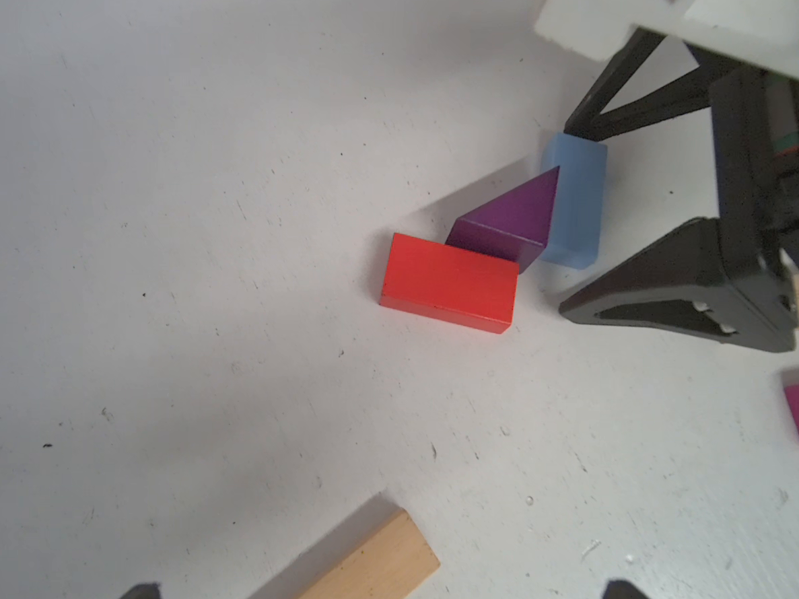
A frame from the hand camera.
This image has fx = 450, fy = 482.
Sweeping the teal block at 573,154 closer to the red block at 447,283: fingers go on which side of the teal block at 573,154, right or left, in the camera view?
Right.

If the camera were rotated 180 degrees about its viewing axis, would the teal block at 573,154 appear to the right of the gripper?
No.

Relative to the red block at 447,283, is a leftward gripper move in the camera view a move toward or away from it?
Away from.

